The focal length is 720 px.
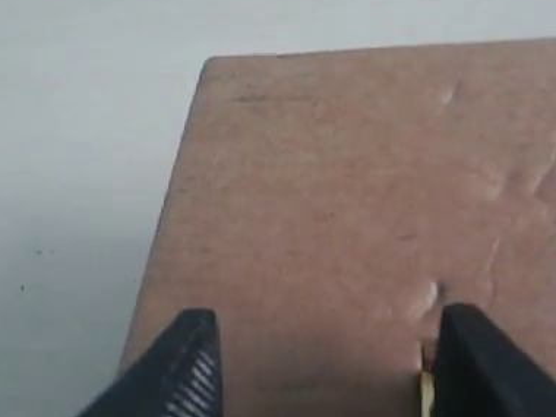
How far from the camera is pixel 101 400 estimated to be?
9.0 cm

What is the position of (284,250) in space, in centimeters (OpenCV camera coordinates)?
(0.1, 0.9, 14.6)

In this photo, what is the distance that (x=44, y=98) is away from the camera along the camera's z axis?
0.348m

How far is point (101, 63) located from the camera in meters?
0.354

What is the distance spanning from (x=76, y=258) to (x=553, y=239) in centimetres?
20.9

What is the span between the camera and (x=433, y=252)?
0.139 meters

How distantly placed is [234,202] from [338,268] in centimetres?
2.8

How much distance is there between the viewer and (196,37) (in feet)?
1.155

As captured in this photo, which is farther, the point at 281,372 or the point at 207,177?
the point at 207,177

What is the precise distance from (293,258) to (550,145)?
58mm

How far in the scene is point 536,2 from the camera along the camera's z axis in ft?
1.063

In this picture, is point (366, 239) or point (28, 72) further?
point (28, 72)

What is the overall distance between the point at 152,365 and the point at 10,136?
0.881 feet

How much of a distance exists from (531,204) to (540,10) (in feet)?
0.699

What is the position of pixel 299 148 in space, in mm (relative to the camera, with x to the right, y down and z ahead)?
(5, -13, 160)

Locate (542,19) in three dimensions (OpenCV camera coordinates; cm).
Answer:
(12.0, -8.5, 31.7)

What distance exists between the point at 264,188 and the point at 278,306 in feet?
0.093

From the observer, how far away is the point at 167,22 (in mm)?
362

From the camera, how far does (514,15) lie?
32.2cm

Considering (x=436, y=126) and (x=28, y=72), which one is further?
(x=28, y=72)

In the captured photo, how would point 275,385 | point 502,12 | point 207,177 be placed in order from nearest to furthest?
1. point 275,385
2. point 207,177
3. point 502,12

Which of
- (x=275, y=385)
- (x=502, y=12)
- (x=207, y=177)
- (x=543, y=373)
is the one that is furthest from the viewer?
(x=502, y=12)

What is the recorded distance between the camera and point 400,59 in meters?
0.169
